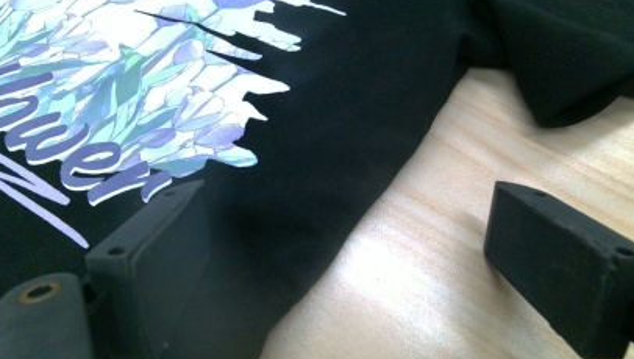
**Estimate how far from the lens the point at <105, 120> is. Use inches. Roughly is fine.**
5 in

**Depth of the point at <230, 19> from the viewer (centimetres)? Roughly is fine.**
15 cm

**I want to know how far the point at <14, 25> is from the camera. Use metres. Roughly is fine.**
0.15 m

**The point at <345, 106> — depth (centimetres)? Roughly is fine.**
12 cm

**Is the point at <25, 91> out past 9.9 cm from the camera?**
yes

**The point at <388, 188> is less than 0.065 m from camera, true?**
no

